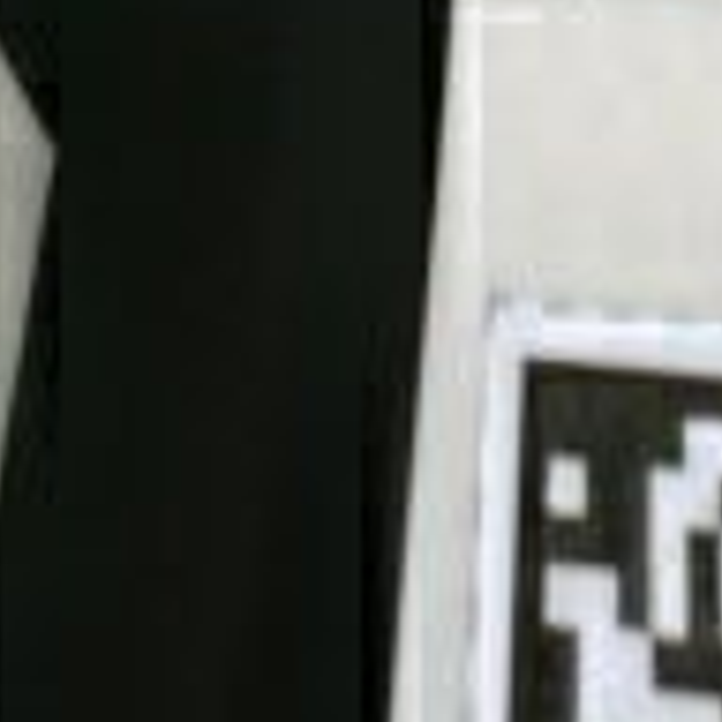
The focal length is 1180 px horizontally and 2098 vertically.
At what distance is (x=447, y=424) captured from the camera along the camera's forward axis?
8.8 cm

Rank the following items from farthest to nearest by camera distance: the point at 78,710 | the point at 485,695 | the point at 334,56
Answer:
the point at 334,56, the point at 78,710, the point at 485,695

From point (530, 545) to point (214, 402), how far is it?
2.22 inches

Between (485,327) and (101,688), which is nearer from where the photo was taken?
(485,327)

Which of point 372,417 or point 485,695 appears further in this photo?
point 372,417

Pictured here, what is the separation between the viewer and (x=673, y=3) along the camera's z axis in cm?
9.9

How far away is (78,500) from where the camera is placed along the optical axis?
5.15 inches

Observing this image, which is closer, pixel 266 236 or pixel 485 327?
pixel 485 327

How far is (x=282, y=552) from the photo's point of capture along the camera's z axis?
0.414 feet

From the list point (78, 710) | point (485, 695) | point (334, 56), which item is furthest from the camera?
point (334, 56)

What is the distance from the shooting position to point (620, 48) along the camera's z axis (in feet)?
0.319

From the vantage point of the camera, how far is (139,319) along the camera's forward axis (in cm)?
13.7

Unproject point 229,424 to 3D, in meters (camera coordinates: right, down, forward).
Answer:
(-0.014, 0.004, 0.132)

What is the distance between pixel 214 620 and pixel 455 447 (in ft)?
0.145

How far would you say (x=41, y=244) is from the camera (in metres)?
0.142

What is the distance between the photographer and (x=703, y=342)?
8.8 centimetres

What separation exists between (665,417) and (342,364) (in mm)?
53

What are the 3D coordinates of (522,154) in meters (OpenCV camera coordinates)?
(0.013, -0.009, 0.095)

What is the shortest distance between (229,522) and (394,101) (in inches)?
1.41

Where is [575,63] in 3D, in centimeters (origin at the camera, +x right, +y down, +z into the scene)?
(1.8, -1.4, 9.7)

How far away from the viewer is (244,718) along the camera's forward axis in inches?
4.76
